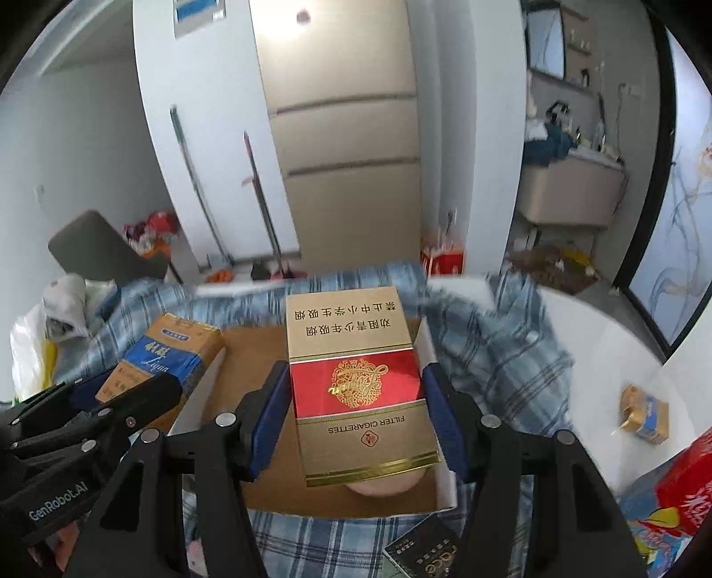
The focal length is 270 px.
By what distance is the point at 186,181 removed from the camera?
134.8cm

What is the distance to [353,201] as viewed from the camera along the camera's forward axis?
3.312ft

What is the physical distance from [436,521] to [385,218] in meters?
1.034

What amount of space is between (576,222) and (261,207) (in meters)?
1.657

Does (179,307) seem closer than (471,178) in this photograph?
Yes

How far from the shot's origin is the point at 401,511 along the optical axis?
166 mm

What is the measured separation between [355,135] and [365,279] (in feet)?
2.305

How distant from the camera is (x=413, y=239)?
3.694ft

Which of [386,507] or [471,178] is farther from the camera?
[471,178]

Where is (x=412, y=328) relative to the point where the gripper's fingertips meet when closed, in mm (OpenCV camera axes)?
(58, -4, 144)

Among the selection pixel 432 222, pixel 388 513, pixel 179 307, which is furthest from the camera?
pixel 432 222

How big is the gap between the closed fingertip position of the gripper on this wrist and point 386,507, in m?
0.140

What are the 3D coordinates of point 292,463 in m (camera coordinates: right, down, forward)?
(-0.055, 0.148, 0.205)

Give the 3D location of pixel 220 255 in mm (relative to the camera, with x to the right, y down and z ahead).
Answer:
(-927, -287, 1715)

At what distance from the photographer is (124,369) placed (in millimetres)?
129

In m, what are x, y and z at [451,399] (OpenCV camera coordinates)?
(0.033, 0.035, 0.086)

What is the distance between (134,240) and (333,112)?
8.702 ft

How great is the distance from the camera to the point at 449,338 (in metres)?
0.278

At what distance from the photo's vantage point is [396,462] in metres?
0.095

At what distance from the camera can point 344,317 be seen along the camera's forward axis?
0.125 meters

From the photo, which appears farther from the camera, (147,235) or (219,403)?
(147,235)

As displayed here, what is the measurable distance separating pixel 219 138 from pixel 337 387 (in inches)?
63.59

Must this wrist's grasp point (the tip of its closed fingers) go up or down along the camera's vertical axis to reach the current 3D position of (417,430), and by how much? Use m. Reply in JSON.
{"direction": "down", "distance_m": 0.019}

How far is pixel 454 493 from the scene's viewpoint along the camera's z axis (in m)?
0.142

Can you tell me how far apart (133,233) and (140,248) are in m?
0.363

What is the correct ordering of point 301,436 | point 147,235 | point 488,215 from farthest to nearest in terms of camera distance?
1. point 147,235
2. point 488,215
3. point 301,436

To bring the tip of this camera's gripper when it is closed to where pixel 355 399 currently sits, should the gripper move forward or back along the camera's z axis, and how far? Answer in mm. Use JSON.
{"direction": "back", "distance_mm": 23}
